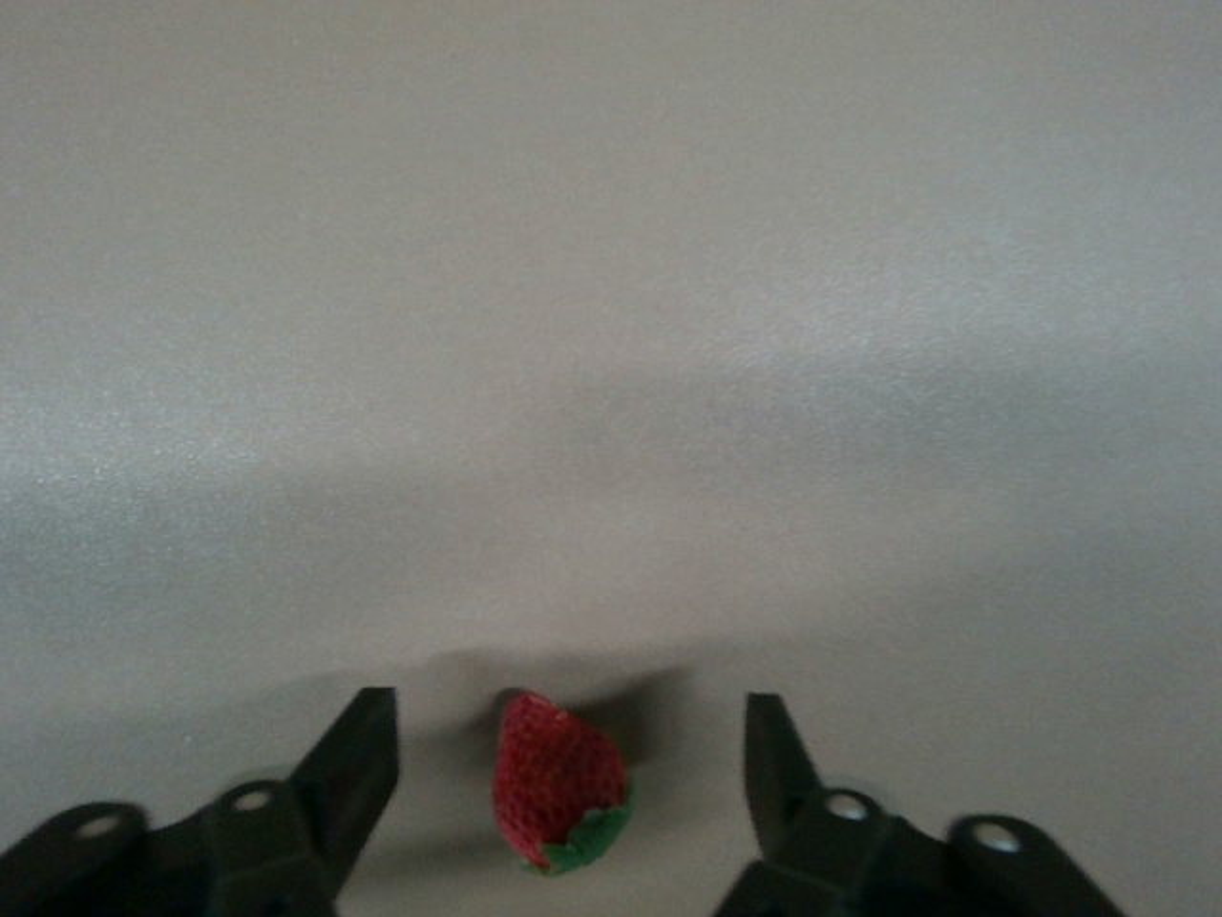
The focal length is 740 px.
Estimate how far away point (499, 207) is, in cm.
17.0
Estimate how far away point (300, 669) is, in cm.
16.9
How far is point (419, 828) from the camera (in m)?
0.172
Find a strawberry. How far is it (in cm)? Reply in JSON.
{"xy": [558, 784], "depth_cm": 14.7}
